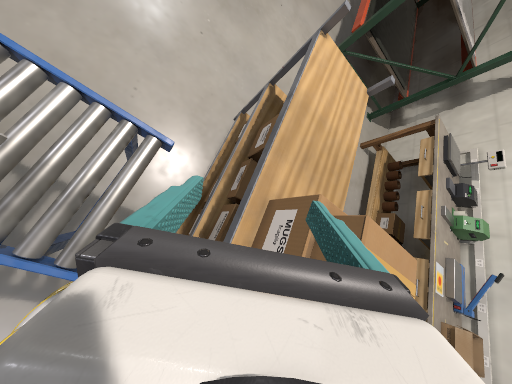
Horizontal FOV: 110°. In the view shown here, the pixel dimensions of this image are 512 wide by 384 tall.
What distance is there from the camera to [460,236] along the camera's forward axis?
1.858 meters

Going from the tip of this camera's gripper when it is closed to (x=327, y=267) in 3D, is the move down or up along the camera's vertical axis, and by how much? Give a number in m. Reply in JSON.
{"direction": "down", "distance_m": 0.023}

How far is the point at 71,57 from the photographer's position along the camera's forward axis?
1.088 meters

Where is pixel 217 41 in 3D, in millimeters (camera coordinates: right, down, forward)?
(-346, -1353, 1633)

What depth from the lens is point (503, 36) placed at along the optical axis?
262.2cm

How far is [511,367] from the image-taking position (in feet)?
4.615

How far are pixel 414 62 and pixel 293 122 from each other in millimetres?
4935

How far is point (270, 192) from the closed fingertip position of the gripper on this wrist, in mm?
400

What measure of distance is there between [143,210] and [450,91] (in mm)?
4418

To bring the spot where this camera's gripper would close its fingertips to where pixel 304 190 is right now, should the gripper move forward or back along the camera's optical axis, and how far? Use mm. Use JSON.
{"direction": "forward", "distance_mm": 480}

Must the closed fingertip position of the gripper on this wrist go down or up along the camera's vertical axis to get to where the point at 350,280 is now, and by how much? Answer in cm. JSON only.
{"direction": "down", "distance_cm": 2.6}

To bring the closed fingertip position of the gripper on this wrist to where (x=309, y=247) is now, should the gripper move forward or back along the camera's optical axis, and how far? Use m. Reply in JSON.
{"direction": "forward", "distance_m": 0.185}

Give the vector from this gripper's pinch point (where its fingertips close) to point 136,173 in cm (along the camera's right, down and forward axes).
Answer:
(-35.8, -6.3, 35.7)

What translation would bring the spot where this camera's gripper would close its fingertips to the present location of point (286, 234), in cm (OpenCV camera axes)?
(7.1, 9.3, 24.4)

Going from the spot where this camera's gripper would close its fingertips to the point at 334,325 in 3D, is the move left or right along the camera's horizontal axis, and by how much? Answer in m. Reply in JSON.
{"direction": "right", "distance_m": 0.021}

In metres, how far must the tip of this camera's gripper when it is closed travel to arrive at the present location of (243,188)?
0.692

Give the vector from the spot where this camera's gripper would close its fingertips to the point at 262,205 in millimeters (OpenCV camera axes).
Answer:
(19, 34, 375)

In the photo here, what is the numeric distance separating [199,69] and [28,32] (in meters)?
0.947

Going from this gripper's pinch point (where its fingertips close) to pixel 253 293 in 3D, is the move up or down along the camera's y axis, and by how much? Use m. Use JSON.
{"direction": "down", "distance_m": 0.023}

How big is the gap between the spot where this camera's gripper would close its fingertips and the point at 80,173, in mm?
549
